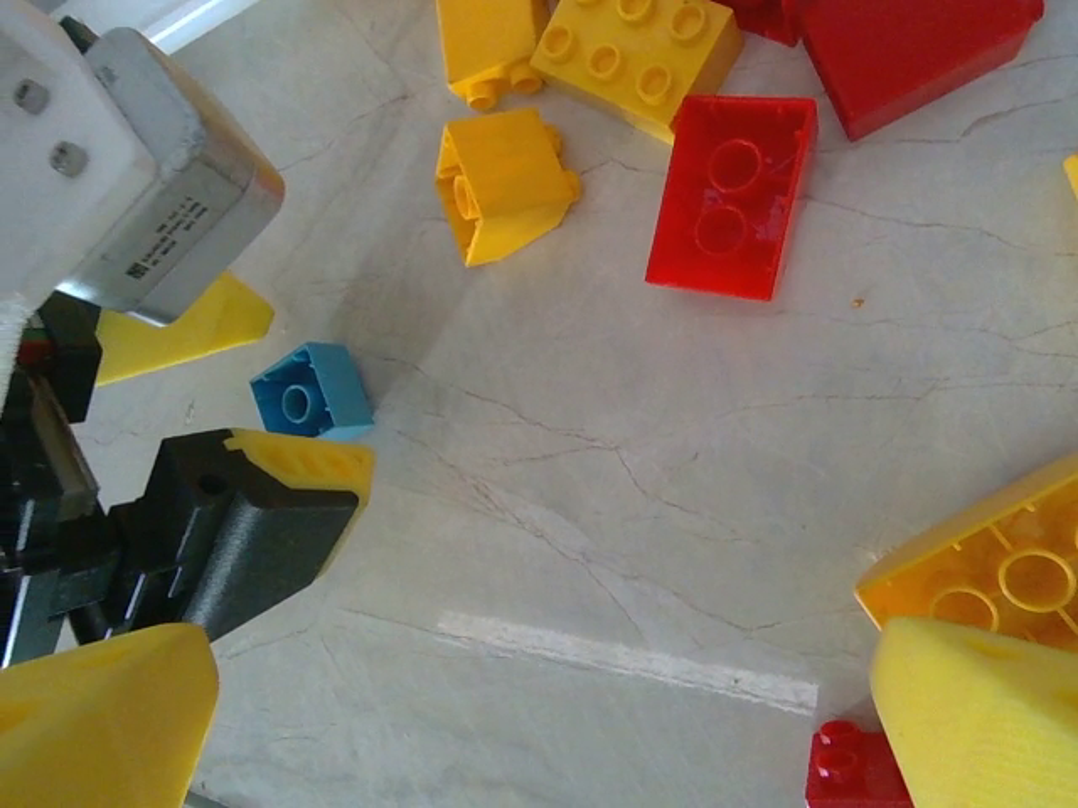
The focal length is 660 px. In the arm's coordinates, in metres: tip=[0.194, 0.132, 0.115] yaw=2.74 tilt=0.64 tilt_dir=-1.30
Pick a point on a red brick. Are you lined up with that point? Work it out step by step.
Red brick: at (733, 194)
Where the gripper would land if lowered straight down: (695, 537)
Offset right in the image ≈ 0.016 m
Offset up in the image ≈ 0.088 m
Image right, in the arm's axes = (cos(yaw), sin(yaw)) = (cos(2.74), sin(2.74)) = (-0.920, 0.391)
Image up, in the arm's axes = (-sin(yaw), cos(yaw)) = (-0.391, -0.920)
Move = offset right × image right + offset up × image up = 0.016 × (-0.920, 0.391) + 0.088 × (-0.391, -0.920) = (-0.049, -0.075) m
Goal = tip + move = (0.194, 0.132) + (-0.049, -0.075) = (0.145, 0.057) m
Length of the move = √((-0.049)² + (-0.075)²) = 0.090 m
Lined up (within 0.02 m)? 0.090 ≥ 0.02, so no
